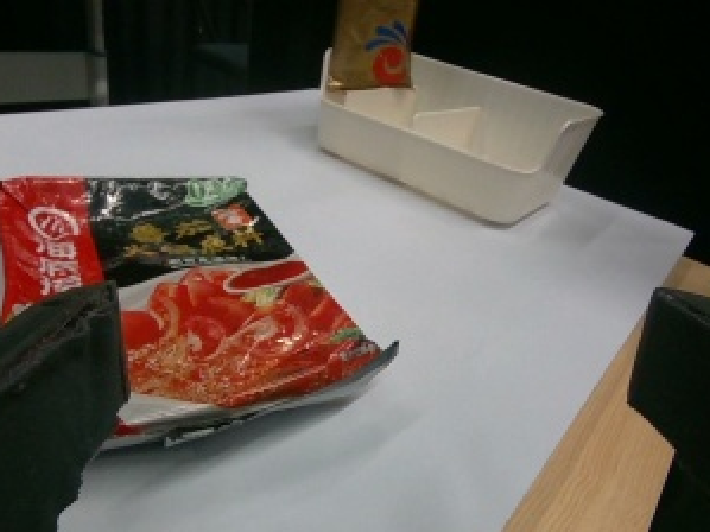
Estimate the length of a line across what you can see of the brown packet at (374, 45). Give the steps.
Real size ≈ 7.2 cm
Endpoints: (333, 45), (409, 45)
Apparent size = 409 - 333 = 76 px
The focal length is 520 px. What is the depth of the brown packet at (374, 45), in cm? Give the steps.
Distance = focal length * real size / apparent size = 520 * 7.2 / 76 = 49.3 cm
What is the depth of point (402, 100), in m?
0.54
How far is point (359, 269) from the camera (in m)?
0.33
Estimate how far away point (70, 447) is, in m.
0.07
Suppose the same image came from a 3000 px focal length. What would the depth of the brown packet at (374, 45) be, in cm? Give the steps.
Distance = focal length * real size / apparent size = 3000 * 7.2 / 76 = 284.2 cm
